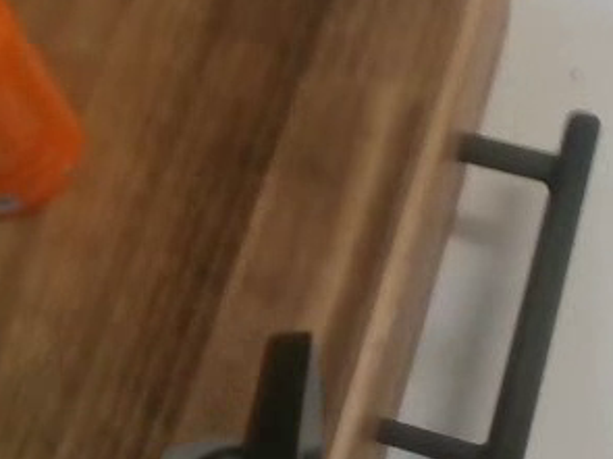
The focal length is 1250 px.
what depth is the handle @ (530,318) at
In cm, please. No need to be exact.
about 50 cm
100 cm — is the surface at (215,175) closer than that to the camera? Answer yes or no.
yes
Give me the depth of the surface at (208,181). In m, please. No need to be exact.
about 0.46 m
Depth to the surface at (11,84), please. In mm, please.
about 400 mm
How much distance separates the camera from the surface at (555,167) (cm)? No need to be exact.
about 52 cm
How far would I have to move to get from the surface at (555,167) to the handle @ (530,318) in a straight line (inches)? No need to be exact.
about 3 in
